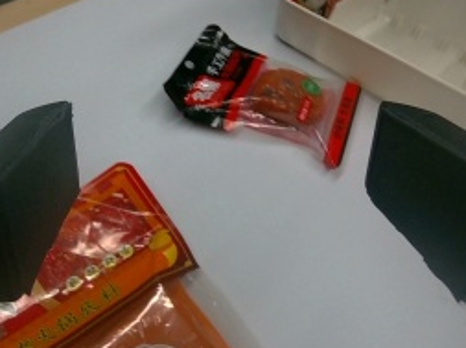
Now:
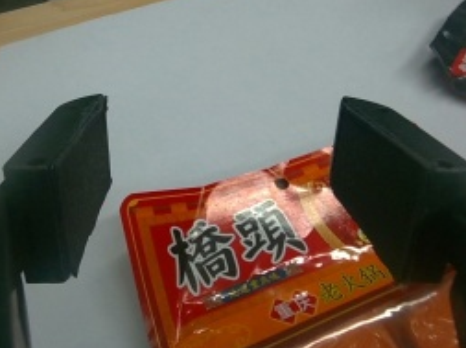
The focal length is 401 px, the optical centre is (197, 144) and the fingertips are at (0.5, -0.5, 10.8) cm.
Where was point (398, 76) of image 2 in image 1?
[145, 111]
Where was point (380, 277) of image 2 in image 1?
[73, 322]
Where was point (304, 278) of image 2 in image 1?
[7, 341]
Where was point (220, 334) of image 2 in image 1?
out of view
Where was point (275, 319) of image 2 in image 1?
out of view
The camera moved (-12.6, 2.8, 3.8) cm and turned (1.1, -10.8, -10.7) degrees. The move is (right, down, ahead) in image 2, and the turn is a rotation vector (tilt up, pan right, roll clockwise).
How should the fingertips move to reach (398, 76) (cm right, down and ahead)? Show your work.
In image 1: (145, 111)
Lens distortion: small
Without the rotation = (145, 111) rotated by (-1.1, 10.8, 10.7) degrees = (227, 117)
Disparity in x = 227 - 398 = -171 px
Pixels from centre = 227 - 197 = 30 px
Depth = (focal length * move right - pixels from centre * move ahead) / disparity = (401 * (-12.6) - 30 * 3.8) / (-171) = (-5052.6 - 114) / (-171) = -5166.6 / (-171) = 30.2 cm
Right of the camera ~ 15.3 cm
Down from the camera ~ -5.2 cm
From the fingertips = (right, down, depth) - fingertips = (15.3, -5.2, 30.2) - (0.5, -0.5, 10.8) = (14.8, -4.7, 19.4) cm
Would closing now pinch that exact spot? no
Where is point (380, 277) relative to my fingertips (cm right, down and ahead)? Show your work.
In image 1: (73, 322)
Lens distortion: small
Without the rotation = (73, 322) rotated by (-1.1, 10.8, 10.7) degrees = (121, 304)
Disparity in x = 121 - 380 = -259 px
Pixels from centre = 121 - 197 = -76 px
Depth = (focal length * move right - pixels from centre * move ahead) / disparity = (401 * (-12.6) - (-76) * 3.8) / (-259) = (-5052.6 - (-288.8)) / (-259) = -4763.8 / (-259) = 18.4 cm
Right of the camera = (x - centre x) * depth / focal length = (380 - 197) * 18.4 / 401 = 8.4 cm
Down from the camera = (y - centre y) * depth / focal length = (277 - 144) * 18.4 / 401 = 6.1 cm
From the fingertips = (right, down, depth) - fingertips = (8.4, 6.1, 18.4) - (0.5, -0.5, 10.8) = (7.9, 6.6, 7.6) cm
Would closing now pinch that exact spot? no
